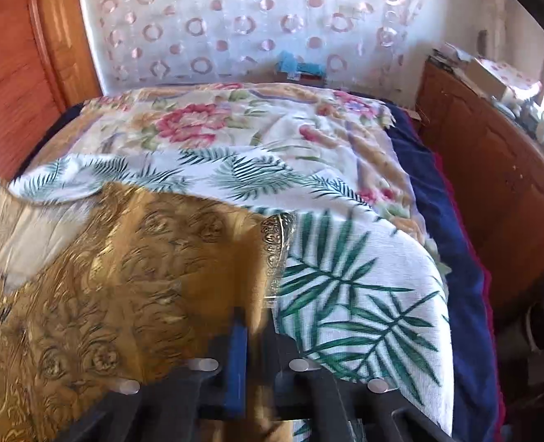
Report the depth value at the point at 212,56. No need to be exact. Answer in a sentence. The estimated depth of the point at 212,56 from the camera is 144 cm.
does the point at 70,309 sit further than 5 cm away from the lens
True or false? true
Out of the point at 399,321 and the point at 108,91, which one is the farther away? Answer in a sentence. Given the point at 399,321 and the point at 108,91, the farther one from the lens is the point at 108,91.
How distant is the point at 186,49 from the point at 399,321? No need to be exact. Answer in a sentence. The distance separating the point at 399,321 and the point at 186,49 is roughly 188 cm.
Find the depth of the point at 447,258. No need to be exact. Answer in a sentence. The distance from the camera to the point at 447,258 is 48 cm.
